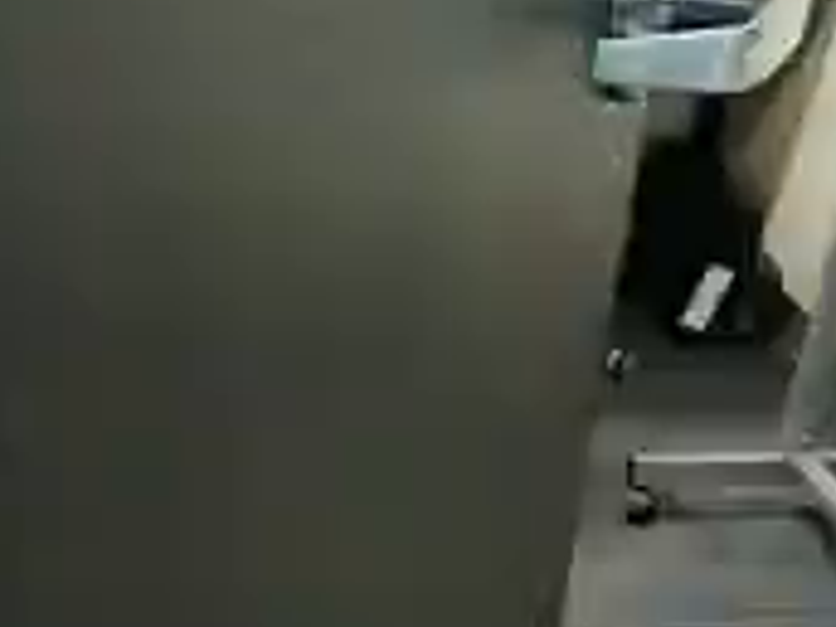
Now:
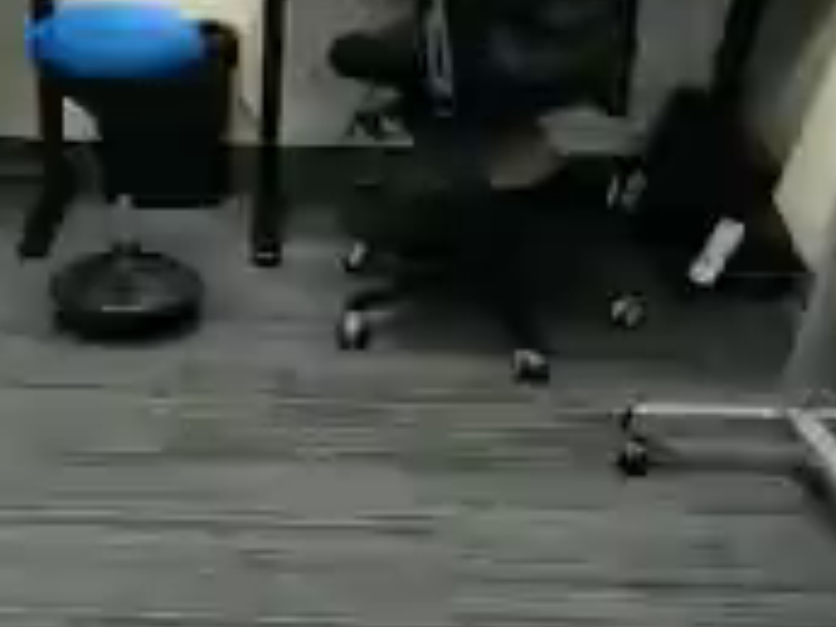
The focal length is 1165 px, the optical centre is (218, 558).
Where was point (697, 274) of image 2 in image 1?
[688, 322]
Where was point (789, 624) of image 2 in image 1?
out of view
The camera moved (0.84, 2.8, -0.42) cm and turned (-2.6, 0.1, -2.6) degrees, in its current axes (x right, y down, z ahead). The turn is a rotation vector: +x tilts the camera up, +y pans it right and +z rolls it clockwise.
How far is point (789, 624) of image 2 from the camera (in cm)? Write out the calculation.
Match in image 1: out of view, so can't triangulate
Depth ≈ 166.9 cm
